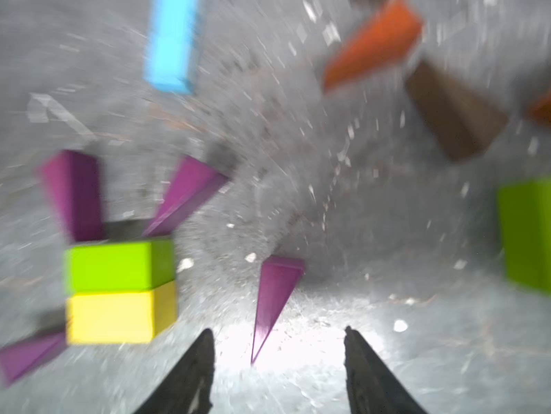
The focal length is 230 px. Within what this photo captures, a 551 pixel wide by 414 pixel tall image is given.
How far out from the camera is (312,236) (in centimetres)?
17.0

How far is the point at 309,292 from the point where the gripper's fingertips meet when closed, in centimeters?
7.6

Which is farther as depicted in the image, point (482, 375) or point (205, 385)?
point (482, 375)

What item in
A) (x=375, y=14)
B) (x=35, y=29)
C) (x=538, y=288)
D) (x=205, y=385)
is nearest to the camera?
(x=205, y=385)

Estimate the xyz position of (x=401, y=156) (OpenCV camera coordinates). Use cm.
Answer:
(9.1, -3.4, 16.4)

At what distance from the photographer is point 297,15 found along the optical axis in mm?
182

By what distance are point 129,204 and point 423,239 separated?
0.741 ft

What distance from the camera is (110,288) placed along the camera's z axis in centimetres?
15.9

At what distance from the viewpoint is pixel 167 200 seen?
0.16 m

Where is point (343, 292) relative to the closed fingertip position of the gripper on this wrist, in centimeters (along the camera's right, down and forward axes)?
(4.5, 0.6, 6.9)

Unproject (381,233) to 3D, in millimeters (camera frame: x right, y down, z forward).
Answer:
(76, 17, 163)

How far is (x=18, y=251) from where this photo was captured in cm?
20.6

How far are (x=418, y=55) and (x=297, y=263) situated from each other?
0.17m

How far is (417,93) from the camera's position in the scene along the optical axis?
6.23 inches

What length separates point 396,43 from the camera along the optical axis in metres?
0.14

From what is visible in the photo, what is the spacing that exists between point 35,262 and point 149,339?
0.14 meters

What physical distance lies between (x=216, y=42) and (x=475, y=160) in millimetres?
213

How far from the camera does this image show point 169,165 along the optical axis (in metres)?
0.19

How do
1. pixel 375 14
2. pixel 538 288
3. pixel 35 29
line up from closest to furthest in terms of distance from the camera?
1. pixel 538 288
2. pixel 375 14
3. pixel 35 29

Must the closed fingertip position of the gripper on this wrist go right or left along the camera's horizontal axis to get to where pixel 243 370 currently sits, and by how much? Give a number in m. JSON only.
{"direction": "left", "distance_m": 0.027}

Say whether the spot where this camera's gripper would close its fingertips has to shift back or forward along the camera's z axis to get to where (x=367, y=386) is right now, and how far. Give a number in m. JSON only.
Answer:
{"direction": "back", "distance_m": 0.026}

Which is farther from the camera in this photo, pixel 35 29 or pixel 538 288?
pixel 35 29

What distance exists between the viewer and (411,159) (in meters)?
0.16

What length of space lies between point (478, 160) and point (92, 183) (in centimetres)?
28.1

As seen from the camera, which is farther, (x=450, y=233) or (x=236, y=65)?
(x=236, y=65)

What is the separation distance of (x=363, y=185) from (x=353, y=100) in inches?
2.37

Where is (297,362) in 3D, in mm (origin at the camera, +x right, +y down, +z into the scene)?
(16, 104, 166)
